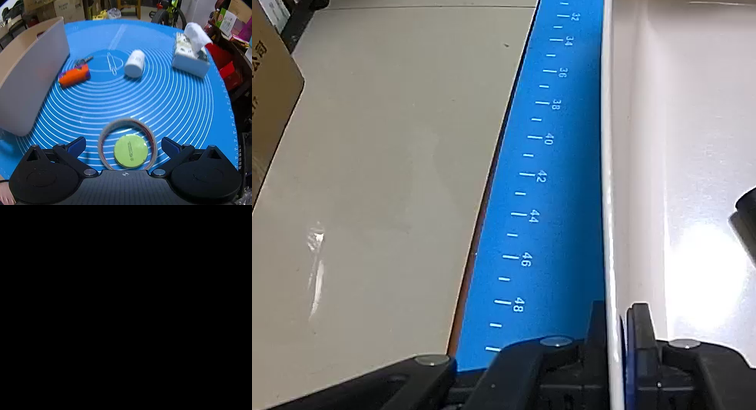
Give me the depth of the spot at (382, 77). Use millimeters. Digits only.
912
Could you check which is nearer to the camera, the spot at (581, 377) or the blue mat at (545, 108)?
spot at (581, 377)
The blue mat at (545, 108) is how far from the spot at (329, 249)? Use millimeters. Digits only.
588
